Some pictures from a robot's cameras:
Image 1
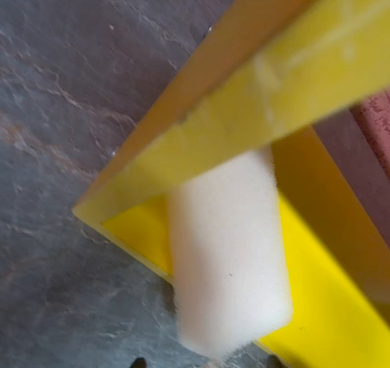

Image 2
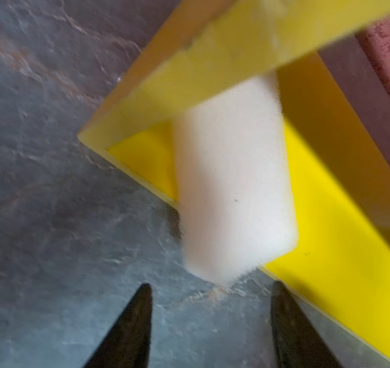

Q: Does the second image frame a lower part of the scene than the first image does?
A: yes
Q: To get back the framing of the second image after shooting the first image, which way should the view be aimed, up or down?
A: down
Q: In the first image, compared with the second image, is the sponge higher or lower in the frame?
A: lower
